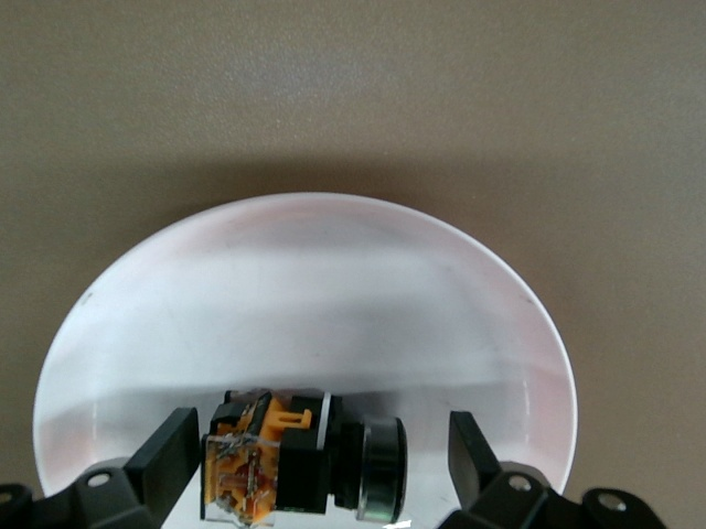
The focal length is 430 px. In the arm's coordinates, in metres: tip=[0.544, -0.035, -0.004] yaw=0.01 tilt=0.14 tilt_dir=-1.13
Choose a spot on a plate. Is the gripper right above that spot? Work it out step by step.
Plate: at (356, 298)
Spot straight below the gripper: (327, 421)
Error right in the picture ≈ 0.011 m
Error up in the picture ≈ 0.050 m
Picture right, in the arm's axes = (cos(yaw), sin(yaw)) = (cos(0.01), sin(0.01)) = (1.000, 0.010)
Picture up, in the arm's axes = (-sin(yaw), cos(yaw)) = (-0.010, 1.000)
Move = error right · picture right + error up · picture up = 0.011 · (1.000, 0.010) + 0.050 · (-0.010, 1.000) = (0.010, 0.050) m
Goal = tip + move = (0.544, -0.035) + (0.010, 0.050) = (0.554, 0.015) m
Length of the move = √(0.010² + 0.050²) = 0.051 m
Lined up (within 0.02 m)? 0.051 ≥ 0.02, so no
